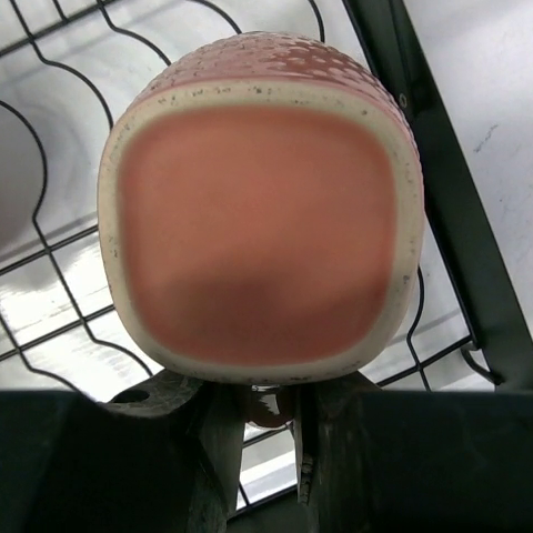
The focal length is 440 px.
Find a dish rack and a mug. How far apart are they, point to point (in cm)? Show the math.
Dish rack: pixel (29, 80), depth ≈ 21.8 cm
Mug: pixel (261, 217), depth ≈ 7.4 cm
Difference in the image plane ≈ 15.1 cm
Depth difference = 21.8 - 7.4 = 14.4 cm
Straight-line distance = sqrt(difference in the image plane^2 + depth difference^2) = sqrt(15.1^2 + 14.4^2) = 20.9 cm
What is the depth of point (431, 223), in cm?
21.0
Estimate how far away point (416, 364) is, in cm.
22.2
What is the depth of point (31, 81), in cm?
21.8
